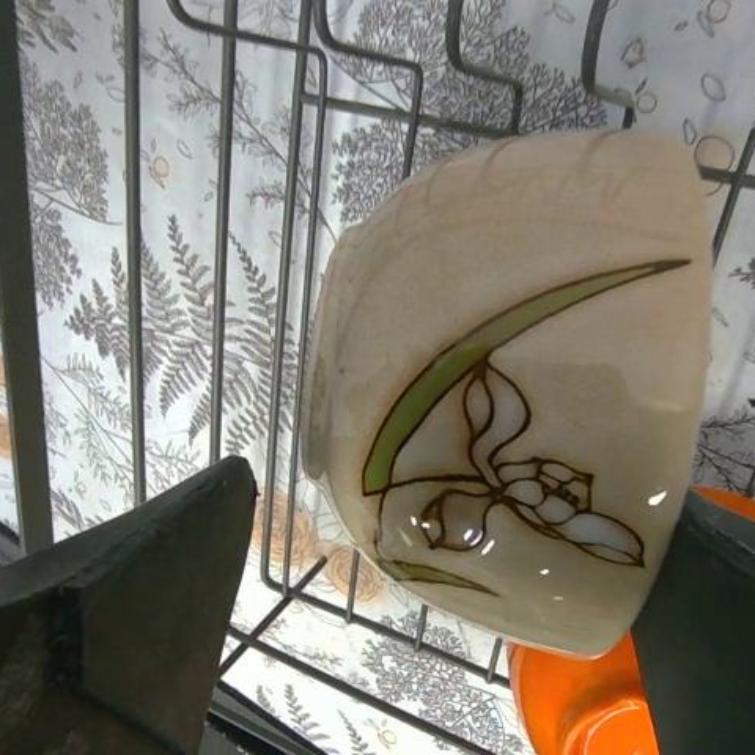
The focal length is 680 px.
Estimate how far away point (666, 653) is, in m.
0.11
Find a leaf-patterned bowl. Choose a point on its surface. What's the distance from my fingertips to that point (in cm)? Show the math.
Where the fingertips would meet: at (427, 469), depth ≈ 14.9 cm
Leaf-patterned bowl: at (510, 354), depth ≈ 10.1 cm
Forward = object depth − fingertip depth = 10.1 − 14.9 = -4.8 cm
Right of the fingertips ≈ 1.3 cm
Down from the fingertips ≈ -2.3 cm
Distance = √(forward² + right² + down²) = √((-4.8)² + 1.3² + (-2.3)²) = 5.5 cm
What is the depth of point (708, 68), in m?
0.19
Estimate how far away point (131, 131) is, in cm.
26.8
